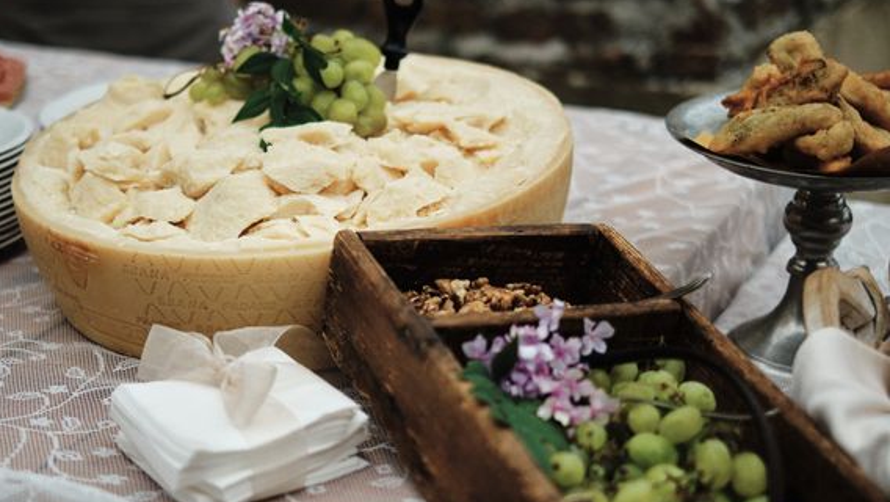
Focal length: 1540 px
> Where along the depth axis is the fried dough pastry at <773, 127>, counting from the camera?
110.9cm
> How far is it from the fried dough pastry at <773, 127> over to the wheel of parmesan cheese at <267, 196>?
37.9cm
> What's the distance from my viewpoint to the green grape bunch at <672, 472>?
91.8cm
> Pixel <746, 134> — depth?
111.7cm
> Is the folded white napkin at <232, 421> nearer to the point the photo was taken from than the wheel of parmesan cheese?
Yes
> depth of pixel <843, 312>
110.5cm
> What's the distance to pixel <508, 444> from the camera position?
90.4cm
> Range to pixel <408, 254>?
112.3cm
